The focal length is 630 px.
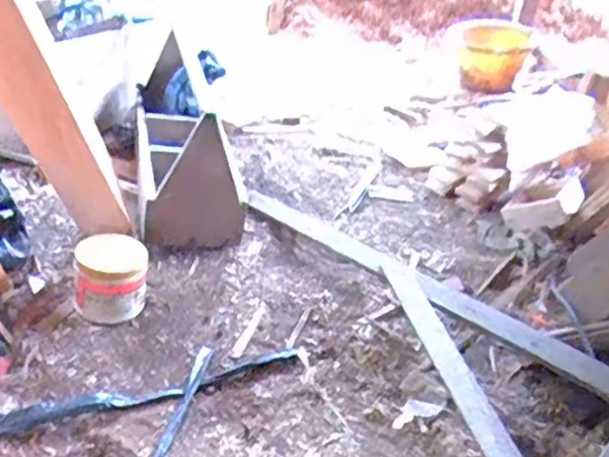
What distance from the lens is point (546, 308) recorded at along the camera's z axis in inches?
41.37

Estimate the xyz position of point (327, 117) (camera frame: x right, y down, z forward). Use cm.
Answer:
(5.9, -28.8, 164.1)

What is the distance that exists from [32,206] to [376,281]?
622 mm

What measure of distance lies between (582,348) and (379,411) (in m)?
0.29

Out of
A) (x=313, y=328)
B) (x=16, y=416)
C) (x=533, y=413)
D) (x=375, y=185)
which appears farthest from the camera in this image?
(x=375, y=185)

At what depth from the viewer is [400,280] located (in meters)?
0.98

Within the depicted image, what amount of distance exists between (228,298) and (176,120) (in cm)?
44.8

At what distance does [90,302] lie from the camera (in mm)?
904

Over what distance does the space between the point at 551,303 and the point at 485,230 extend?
0.21 meters

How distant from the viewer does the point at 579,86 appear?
6.233 ft

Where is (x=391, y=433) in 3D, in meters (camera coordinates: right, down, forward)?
(0.112, 0.265, 0.815)

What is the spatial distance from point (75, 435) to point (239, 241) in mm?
467

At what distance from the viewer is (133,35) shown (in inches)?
55.78

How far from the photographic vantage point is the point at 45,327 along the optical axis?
881 millimetres

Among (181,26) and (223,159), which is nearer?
(223,159)

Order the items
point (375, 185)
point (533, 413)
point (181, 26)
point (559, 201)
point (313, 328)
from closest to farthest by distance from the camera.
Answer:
point (533, 413) → point (313, 328) → point (559, 201) → point (375, 185) → point (181, 26)

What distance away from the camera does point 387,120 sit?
1.71m

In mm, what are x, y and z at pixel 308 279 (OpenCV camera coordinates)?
(7, 85, 1058)

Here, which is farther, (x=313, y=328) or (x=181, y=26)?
(x=181, y=26)

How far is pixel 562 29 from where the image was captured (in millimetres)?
2246

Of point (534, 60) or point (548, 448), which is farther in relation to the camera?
point (534, 60)

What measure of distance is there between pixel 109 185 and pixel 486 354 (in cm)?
61.4

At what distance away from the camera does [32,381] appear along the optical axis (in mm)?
790
